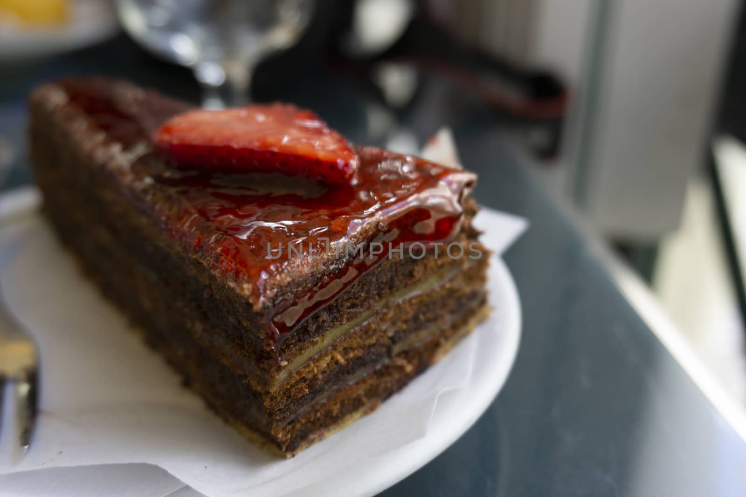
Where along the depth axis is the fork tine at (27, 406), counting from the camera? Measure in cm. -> About 21.7 cm
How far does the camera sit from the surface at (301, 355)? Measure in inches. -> About 7.9 in
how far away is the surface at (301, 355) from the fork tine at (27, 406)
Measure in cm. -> About 6.2 cm
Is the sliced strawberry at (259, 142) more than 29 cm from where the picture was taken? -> No
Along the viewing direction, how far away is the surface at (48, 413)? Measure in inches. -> About 8.5 in
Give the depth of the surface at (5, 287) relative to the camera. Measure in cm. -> About 25.9 cm
